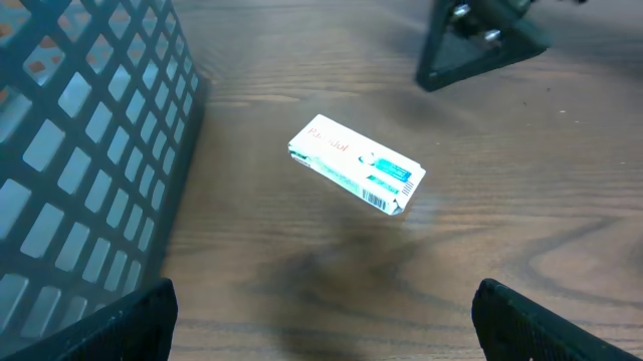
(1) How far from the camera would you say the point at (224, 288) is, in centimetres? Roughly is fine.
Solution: 28
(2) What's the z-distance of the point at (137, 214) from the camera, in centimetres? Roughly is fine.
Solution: 25
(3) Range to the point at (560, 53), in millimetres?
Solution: 402
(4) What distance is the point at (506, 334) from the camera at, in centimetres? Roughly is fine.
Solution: 8
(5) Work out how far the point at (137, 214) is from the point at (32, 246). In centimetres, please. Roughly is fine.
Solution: 9
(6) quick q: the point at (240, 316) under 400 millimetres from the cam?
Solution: yes
